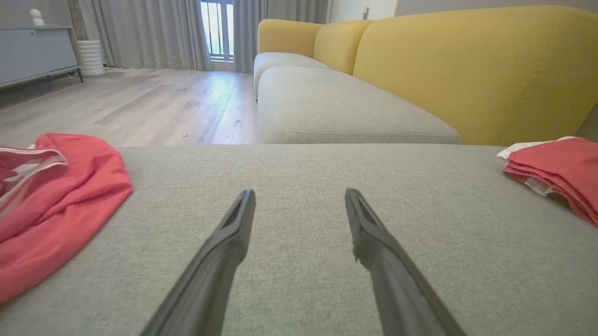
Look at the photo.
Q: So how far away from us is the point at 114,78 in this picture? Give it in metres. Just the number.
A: 2.385
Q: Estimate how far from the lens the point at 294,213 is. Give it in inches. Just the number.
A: 8.3
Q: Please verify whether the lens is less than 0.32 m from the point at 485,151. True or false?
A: False.
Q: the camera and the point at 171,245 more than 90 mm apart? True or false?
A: True.
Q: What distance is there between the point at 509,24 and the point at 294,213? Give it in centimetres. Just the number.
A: 79.4
